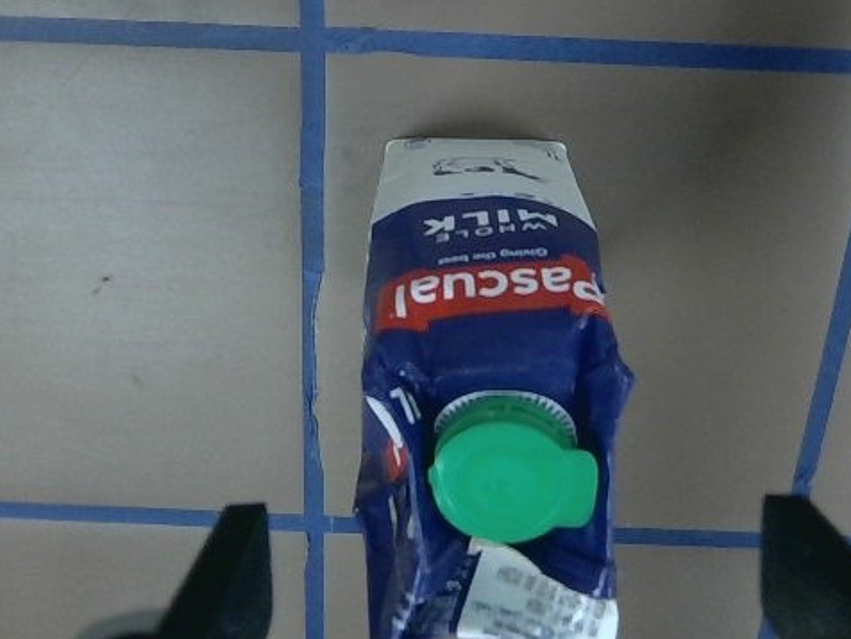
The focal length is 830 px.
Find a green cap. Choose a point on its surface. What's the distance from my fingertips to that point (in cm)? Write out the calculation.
Where the fingertips would meet: at (509, 518), depth ≈ 16.0 cm
Green cap: at (512, 484), depth ≈ 17.6 cm
Ahead = object depth - fingertip depth = 17.6 - 16.0 = 1.6 cm
Right of the fingertips ≈ 0.2 cm
Down from the fingertips ≈ -0.1 cm
Distance = sqrt(ahead^2 + right^2 + down^2) = sqrt(1.6^2 + 0.2^2 + (-0.1)^2) = 1.6 cm
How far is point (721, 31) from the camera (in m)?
0.333
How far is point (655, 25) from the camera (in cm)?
33.2
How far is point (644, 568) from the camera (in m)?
0.425
